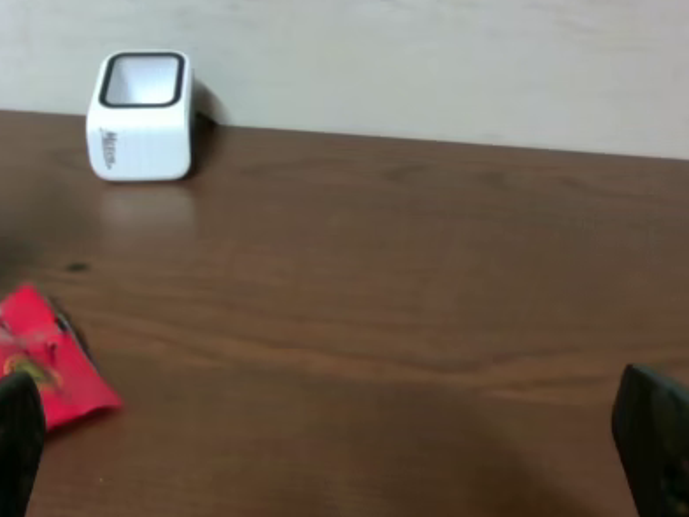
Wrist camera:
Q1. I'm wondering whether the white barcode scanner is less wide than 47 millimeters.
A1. no

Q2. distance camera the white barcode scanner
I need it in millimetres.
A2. 478

